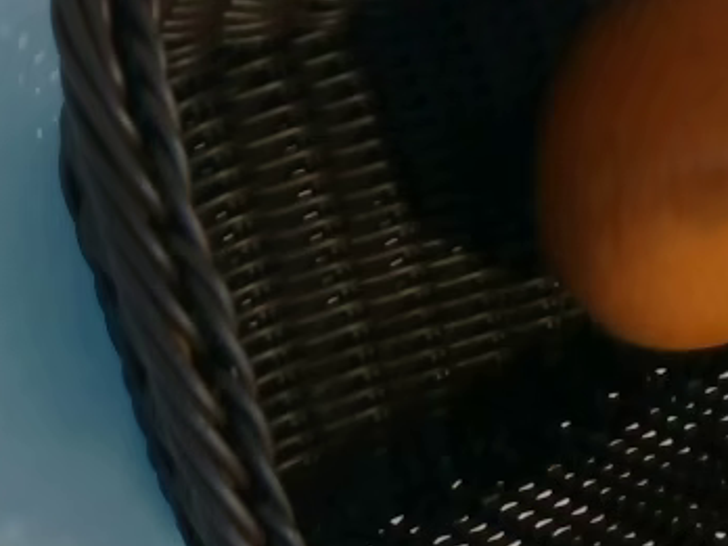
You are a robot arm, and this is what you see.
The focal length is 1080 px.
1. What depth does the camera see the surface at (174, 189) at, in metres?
Looks like 0.17 metres.
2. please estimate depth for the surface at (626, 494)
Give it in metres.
Looks like 0.29 metres.
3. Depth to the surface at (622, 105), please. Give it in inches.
10 inches from the camera.
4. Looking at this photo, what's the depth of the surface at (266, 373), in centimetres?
It's roughly 27 centimetres from the lens.
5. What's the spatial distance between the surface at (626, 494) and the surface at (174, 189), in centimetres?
About 17 centimetres apart.
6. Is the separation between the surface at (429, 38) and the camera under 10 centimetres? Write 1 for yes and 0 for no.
0
